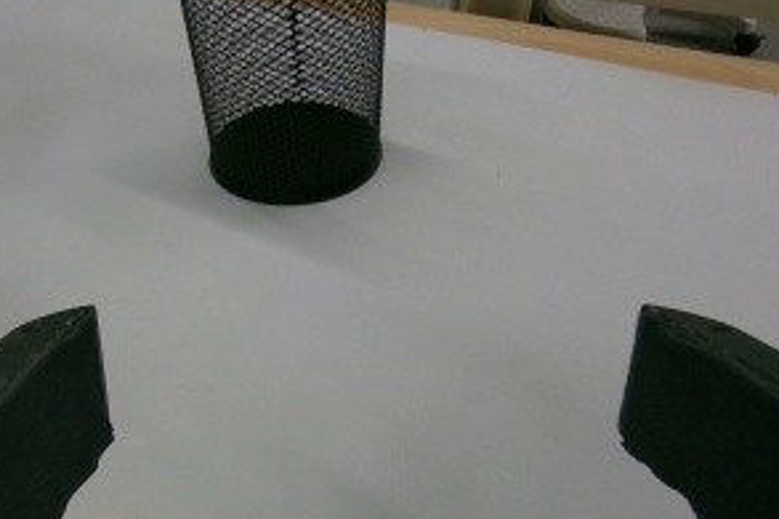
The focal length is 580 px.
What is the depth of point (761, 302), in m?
0.200
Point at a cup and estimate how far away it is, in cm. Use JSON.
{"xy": [291, 81], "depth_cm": 21.6}
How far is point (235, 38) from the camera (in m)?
0.207
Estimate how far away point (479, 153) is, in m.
0.277
